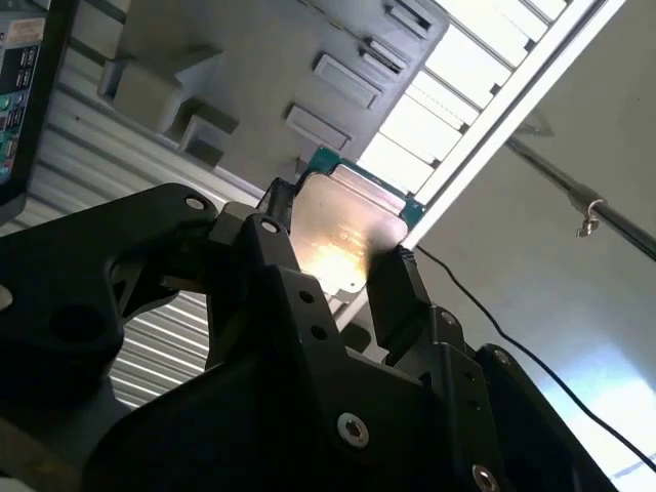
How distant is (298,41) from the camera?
1.056ft

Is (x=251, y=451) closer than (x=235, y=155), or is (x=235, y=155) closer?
(x=251, y=451)

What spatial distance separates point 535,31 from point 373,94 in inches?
5.50

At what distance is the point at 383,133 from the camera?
36.9 centimetres

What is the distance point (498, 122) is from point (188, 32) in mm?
274

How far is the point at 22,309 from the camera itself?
5.9 centimetres

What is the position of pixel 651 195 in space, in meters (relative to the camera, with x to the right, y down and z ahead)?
(1.051, -0.162, 1.300)

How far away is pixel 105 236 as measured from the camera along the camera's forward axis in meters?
0.08

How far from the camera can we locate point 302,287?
0.09 metres

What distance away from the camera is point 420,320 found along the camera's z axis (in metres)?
0.12

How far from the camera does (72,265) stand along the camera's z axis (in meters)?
0.07

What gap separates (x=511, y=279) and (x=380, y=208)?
1499 mm

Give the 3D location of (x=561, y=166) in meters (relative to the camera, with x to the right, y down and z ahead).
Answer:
(0.730, -0.246, 1.255)

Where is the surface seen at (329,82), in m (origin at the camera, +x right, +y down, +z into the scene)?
(0.002, -0.136, 0.337)

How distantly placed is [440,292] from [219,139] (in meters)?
1.29

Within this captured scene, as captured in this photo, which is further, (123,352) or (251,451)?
(123,352)

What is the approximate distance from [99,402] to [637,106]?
4.910 feet

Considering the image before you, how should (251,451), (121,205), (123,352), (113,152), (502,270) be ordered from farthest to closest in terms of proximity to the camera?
(502,270) > (123,352) > (113,152) > (121,205) > (251,451)

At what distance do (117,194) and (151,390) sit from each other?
29.2 centimetres

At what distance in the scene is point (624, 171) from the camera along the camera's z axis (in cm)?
126.0

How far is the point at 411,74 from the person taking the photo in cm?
33.3

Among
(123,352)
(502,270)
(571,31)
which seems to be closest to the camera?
(571,31)

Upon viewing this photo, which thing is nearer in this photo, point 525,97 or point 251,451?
point 251,451
